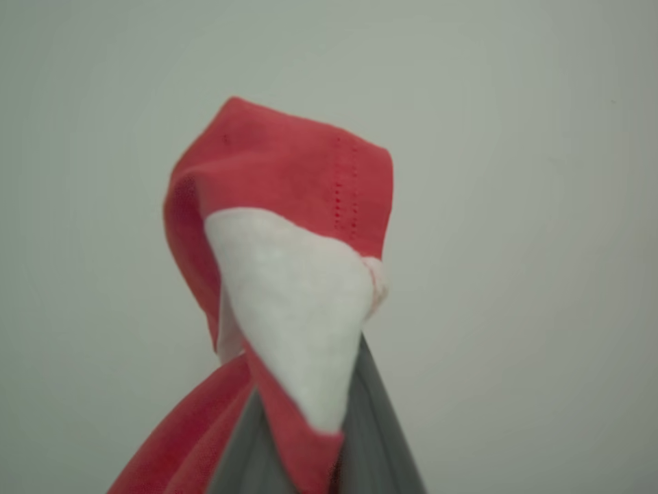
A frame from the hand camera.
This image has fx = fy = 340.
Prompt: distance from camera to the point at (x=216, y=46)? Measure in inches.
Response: The estimated depth of the point at (x=216, y=46) from the camera is 15.3 inches.

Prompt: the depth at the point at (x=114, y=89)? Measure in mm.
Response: Seen from the camera, the point at (x=114, y=89) lies at a depth of 377 millimeters.

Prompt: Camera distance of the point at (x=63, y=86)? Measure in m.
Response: The range from the camera to the point at (x=63, y=86) is 0.369 meters.

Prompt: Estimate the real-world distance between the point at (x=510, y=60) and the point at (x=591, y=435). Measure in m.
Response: The distance of the point at (x=510, y=60) from the point at (x=591, y=435) is about 0.573 meters.

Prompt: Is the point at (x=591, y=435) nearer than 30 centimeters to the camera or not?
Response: No.

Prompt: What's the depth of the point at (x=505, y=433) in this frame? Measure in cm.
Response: Along the camera's viewing axis, the point at (x=505, y=433) is 47.5 centimeters out.

